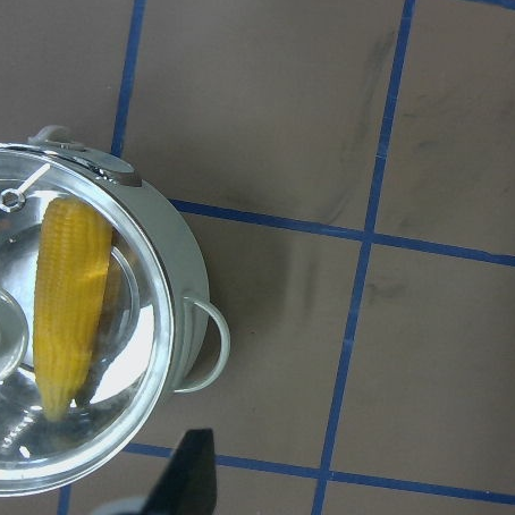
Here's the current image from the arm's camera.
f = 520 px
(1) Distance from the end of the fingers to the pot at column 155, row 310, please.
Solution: approx 25.3 centimetres
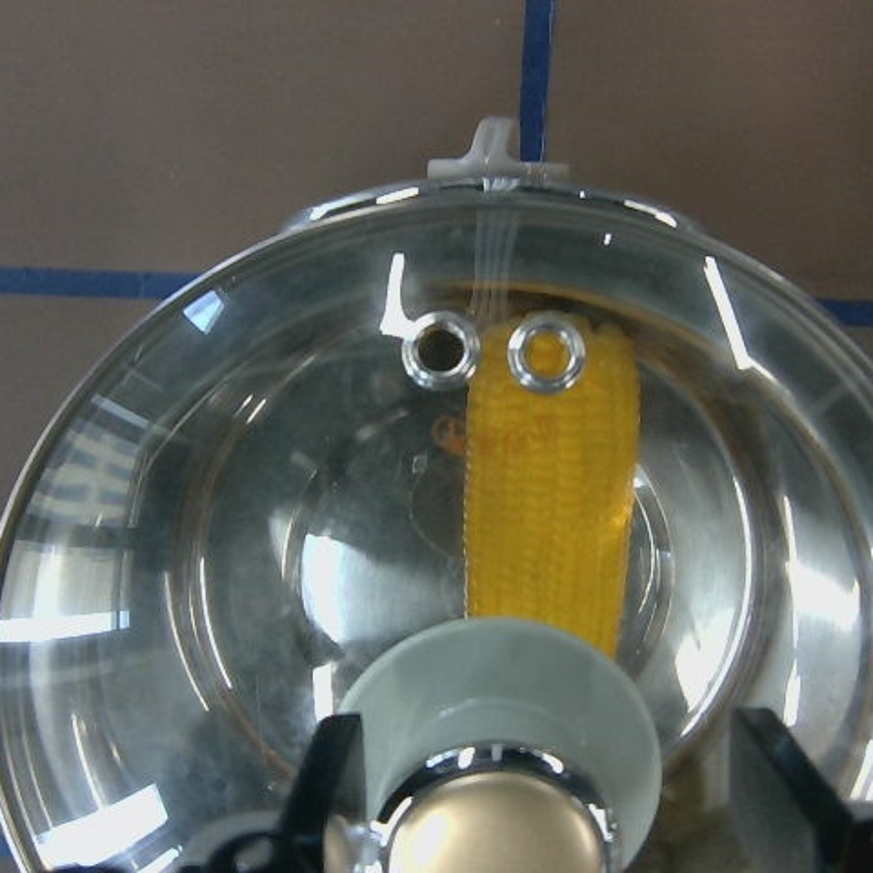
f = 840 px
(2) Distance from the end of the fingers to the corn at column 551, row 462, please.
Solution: approx 9.1 centimetres
